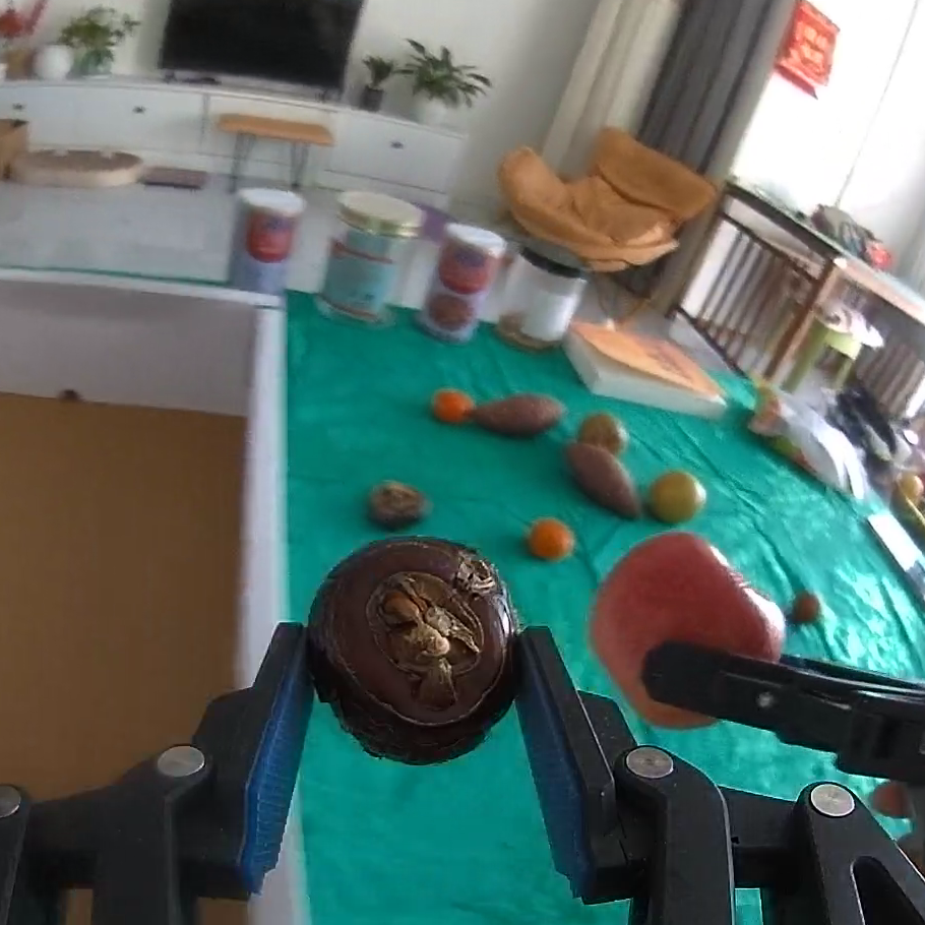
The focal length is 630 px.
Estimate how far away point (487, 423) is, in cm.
55.5
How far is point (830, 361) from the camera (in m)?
2.08
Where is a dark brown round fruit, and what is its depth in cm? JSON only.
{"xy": [409, 617], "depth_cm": 11.0}
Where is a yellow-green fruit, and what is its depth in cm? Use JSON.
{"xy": [674, 493], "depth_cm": 52.3}
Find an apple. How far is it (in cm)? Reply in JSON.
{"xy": [674, 590], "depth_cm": 19.1}
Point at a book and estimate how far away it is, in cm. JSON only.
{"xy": [640, 369], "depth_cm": 71.7}
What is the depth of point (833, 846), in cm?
5.7
